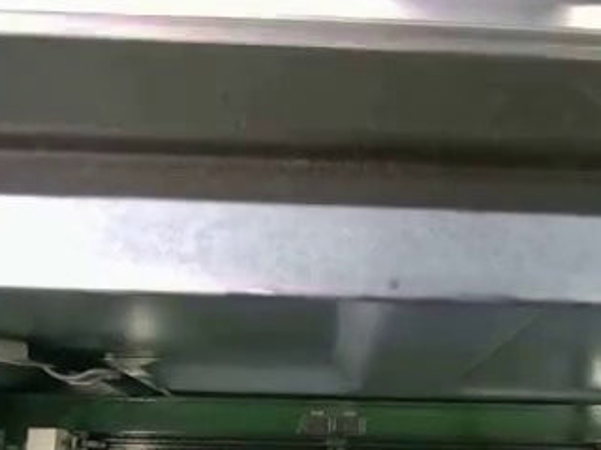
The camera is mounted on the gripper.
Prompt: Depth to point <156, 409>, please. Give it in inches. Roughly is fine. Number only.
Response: 8

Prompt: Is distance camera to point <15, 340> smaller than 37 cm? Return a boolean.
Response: True

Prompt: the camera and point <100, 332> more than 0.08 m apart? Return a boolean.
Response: True

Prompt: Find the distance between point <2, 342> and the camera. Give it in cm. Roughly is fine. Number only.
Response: 16

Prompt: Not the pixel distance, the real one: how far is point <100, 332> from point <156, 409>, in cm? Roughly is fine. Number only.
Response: 6

